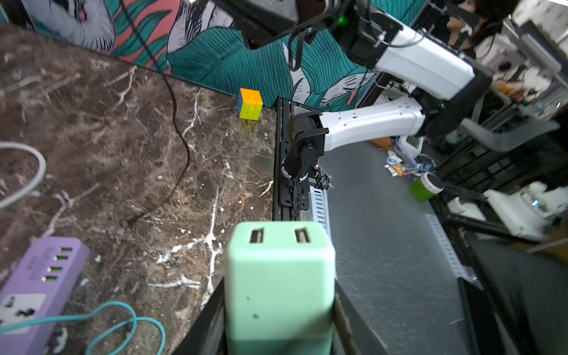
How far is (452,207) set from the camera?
0.657 metres

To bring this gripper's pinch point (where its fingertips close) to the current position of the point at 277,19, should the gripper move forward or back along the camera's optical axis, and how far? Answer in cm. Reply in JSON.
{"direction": "forward", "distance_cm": 6.3}

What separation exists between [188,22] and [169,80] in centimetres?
15.3

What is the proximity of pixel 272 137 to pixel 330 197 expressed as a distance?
0.221 m

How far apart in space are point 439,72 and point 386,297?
386mm

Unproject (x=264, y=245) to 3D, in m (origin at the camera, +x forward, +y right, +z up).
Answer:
(0.071, -0.005, -0.024)

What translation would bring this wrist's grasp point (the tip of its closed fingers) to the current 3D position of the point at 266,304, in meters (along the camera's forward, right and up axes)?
(-0.026, -0.005, 0.007)

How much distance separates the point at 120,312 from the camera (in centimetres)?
25.9

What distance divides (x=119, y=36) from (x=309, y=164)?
2.149ft

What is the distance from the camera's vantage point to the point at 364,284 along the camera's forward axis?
1.289 feet

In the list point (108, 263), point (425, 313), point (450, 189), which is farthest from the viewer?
point (450, 189)

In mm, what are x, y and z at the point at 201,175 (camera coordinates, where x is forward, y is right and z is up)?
(418, -163, -6)

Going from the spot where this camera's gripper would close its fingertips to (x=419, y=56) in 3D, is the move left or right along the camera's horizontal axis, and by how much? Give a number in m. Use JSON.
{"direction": "right", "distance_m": 0.200}

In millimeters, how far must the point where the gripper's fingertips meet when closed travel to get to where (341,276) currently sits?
345

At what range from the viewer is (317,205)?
0.469m

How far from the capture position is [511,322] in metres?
0.471

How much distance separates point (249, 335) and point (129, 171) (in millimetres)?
409

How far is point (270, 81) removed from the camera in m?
0.656

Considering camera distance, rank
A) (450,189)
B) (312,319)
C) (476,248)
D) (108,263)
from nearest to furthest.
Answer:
(312,319)
(108,263)
(476,248)
(450,189)

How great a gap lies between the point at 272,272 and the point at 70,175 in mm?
442

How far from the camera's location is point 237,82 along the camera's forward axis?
0.661m

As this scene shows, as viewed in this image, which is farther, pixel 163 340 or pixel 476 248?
pixel 476 248

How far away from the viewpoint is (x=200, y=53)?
60.2 cm

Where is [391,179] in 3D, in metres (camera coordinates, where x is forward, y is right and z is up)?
(0.630, 0.355, -0.020)

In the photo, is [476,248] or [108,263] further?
[476,248]

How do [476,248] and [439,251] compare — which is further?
[476,248]

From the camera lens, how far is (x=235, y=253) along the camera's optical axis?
2.68 inches
